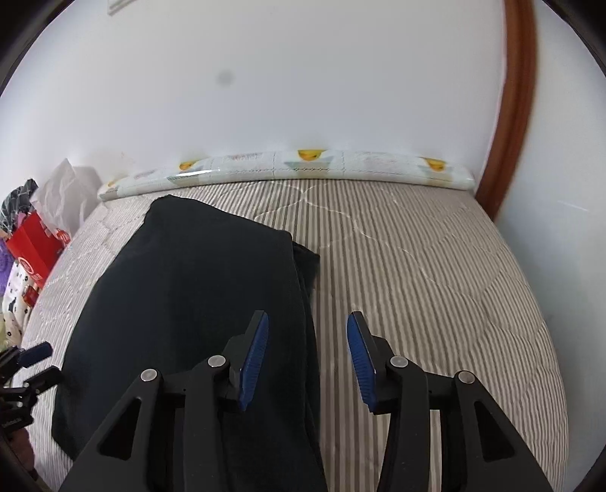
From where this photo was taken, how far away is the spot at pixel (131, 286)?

That's 20.1 centimeters.

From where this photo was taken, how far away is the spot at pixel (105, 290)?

That's 19.6 centimeters.

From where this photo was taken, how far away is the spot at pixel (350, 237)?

That's 30.4 centimeters.

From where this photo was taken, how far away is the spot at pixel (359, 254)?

That's 28.4 centimeters.

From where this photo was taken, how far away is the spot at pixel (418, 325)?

That's 21.2 centimeters.

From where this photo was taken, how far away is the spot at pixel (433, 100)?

That's 32.6 centimeters.

